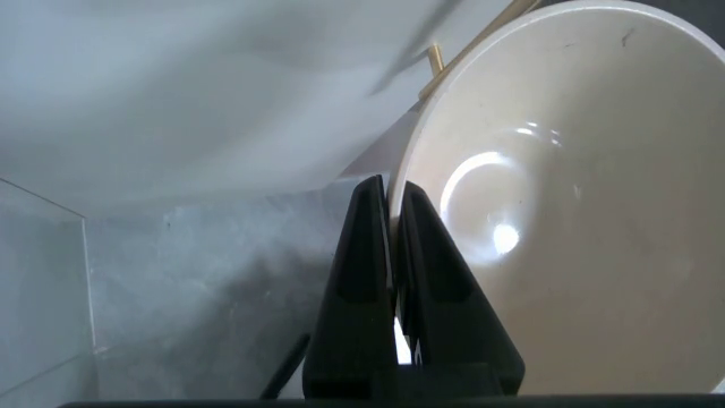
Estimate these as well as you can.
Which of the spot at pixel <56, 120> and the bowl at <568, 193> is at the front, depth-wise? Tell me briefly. It looks like the bowl at <568, 193> is nearer.
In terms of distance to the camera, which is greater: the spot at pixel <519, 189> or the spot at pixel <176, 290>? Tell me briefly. The spot at pixel <176, 290> is the more distant one.
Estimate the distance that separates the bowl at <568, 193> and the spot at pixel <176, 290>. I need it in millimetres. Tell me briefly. Somewhere around 695 millimeters.
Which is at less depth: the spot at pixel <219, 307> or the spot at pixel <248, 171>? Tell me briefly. The spot at pixel <248, 171> is closest.
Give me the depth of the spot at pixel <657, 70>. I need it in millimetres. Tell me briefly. It's about 133 millimeters away.
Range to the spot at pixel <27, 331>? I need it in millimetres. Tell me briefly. It's 435 millimeters away.
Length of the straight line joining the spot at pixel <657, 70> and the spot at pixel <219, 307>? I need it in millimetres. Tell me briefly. About 731 millimeters apart.
